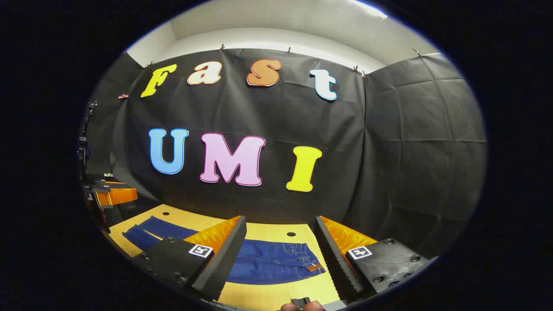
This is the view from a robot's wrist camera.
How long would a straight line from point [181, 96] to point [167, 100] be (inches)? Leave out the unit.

4.2

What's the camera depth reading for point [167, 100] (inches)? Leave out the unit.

22.4

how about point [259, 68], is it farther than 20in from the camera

yes

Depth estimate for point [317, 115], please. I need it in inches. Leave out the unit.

28.5

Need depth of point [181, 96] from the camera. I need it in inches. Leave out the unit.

23.3

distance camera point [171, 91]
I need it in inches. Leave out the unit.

22.3

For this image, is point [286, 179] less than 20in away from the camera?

no

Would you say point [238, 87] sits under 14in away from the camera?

no

